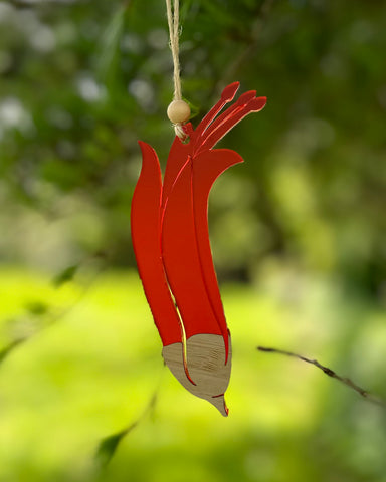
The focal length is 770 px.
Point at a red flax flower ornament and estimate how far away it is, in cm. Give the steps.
Pixel: (188, 248)
Opposite edges: (185, 387), (230, 85)
Size in pixels = √((230 − 185)² + (387 − 85)²) = 305 px
True size ≈ 11.7 cm
Depth = focal length × true size / size in pixels = 770 × 11.7 / 305 = 29.5 cm
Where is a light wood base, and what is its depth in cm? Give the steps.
Pixel: (202, 368)
Opposite edges: (186, 343), (227, 414)
Size in pixels = √((227 − 186)² + (414 − 343)²) = 82 px
True size ≈ 3.1 cm
Depth = focal length × true size / size in pixels = 770 × 3.1 / 82 = 29.1 cm
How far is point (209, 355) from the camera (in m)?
0.296
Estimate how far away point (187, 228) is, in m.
0.296
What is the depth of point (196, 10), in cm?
33.1
